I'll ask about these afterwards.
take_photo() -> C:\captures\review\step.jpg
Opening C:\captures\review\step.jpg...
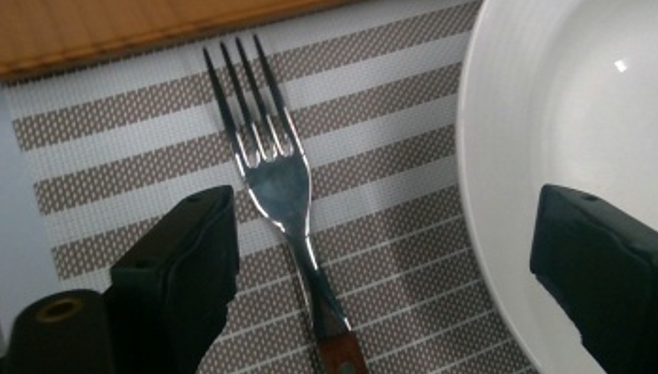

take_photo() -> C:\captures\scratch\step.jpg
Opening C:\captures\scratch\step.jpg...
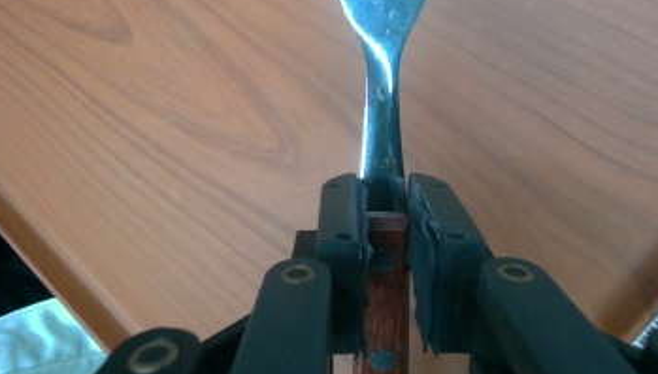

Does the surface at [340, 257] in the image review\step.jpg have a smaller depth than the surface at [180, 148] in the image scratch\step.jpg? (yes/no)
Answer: yes
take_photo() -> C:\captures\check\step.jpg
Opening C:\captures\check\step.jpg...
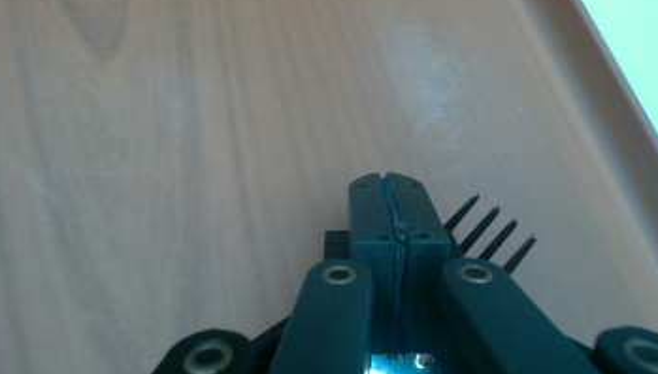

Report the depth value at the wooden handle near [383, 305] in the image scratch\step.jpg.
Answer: 8.9cm
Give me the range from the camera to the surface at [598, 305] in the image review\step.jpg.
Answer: 7.4cm
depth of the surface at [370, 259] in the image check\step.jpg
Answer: 7.5cm
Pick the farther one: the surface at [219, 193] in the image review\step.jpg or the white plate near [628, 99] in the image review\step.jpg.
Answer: the white plate near [628, 99] in the image review\step.jpg
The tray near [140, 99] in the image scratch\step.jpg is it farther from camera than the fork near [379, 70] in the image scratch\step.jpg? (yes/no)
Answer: yes
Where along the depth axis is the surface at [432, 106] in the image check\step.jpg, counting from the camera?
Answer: 12.9cm
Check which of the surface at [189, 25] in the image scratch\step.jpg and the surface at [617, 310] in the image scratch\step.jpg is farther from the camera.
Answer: the surface at [189, 25] in the image scratch\step.jpg
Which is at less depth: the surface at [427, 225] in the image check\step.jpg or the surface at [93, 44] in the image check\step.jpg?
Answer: the surface at [427, 225] in the image check\step.jpg
